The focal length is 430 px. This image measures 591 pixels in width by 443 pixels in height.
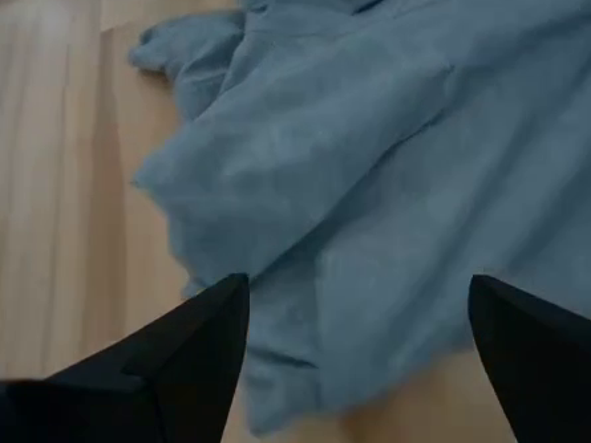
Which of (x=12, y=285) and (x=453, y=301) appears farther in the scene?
(x=12, y=285)

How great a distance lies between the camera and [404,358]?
18.8 centimetres

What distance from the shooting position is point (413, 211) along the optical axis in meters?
0.213

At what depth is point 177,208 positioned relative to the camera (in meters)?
0.212

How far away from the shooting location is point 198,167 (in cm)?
21.7

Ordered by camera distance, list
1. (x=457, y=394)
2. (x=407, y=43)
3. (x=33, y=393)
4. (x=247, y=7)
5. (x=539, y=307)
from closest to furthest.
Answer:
1. (x=33, y=393)
2. (x=539, y=307)
3. (x=457, y=394)
4. (x=407, y=43)
5. (x=247, y=7)

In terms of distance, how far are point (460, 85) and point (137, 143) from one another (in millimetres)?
208

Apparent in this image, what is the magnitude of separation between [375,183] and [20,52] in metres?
0.333

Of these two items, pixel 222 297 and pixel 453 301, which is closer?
pixel 222 297

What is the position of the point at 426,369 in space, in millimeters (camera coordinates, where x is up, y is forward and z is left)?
(-68, 192, -60)

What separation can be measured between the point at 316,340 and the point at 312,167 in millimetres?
82

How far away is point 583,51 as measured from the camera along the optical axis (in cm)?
22.3

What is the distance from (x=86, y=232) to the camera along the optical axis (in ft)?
0.905

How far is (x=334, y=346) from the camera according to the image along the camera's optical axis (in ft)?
0.624

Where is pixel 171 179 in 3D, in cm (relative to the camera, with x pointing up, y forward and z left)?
(2.1, 21.6, 6.0)

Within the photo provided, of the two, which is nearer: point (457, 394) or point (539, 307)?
point (539, 307)

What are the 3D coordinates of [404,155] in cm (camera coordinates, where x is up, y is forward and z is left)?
(3.5, 22.6, -5.8)

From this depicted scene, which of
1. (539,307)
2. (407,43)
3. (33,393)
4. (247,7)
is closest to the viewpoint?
(33,393)

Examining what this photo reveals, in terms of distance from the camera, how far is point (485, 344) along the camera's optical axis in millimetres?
95

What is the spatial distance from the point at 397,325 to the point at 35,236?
9.26 inches

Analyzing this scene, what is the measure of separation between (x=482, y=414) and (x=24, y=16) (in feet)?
1.537

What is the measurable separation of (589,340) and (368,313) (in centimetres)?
12.8

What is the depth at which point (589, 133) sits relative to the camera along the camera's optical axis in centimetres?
20.4
